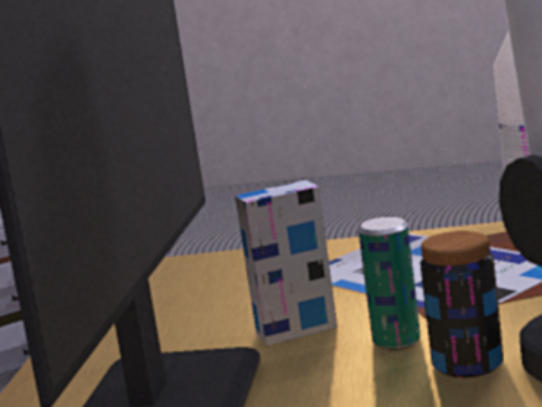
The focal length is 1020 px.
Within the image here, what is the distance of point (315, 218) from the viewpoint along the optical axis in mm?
1139

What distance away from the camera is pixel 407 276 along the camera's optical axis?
107.4 centimetres

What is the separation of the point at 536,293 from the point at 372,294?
0.228 m

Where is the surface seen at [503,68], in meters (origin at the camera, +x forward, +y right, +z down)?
(1.347, 0.305, -0.178)

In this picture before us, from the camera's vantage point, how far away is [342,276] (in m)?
1.340

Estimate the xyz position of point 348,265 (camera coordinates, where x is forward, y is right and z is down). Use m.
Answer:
(1.383, 0.105, 0.083)

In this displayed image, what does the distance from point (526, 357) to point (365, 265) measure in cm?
19.2

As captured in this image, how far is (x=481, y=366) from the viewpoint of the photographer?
39.17 inches

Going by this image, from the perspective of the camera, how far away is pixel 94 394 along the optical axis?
1.061 meters

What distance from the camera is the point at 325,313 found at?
3.826 feet

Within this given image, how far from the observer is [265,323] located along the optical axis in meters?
1.144

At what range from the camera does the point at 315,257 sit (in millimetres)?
1149

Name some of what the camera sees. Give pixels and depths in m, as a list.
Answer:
- monitor [93, 168]: 0.876 m
- can [389, 282]: 1.069 m
- box [287, 262]: 1.139 m
- jar [461, 303]: 0.979 m
